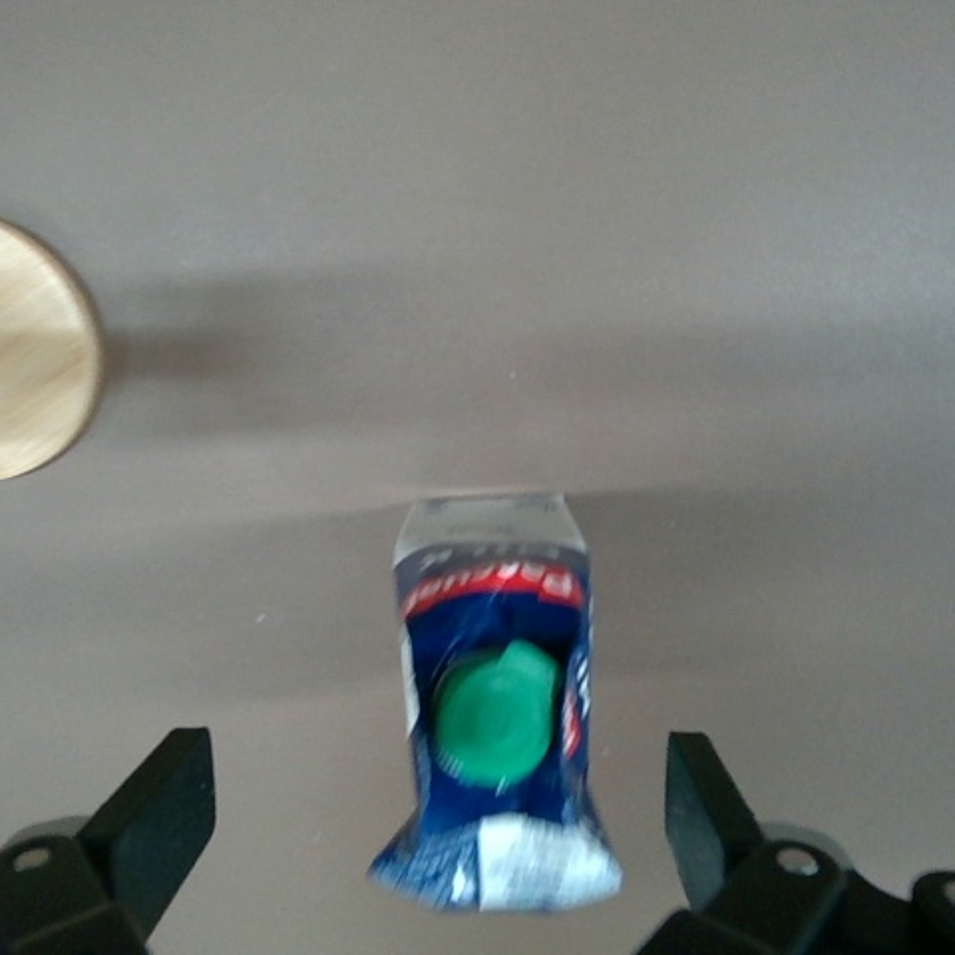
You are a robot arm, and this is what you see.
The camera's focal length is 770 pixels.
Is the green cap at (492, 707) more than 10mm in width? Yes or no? Yes.
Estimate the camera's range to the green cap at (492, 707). Approximately 19.5cm.
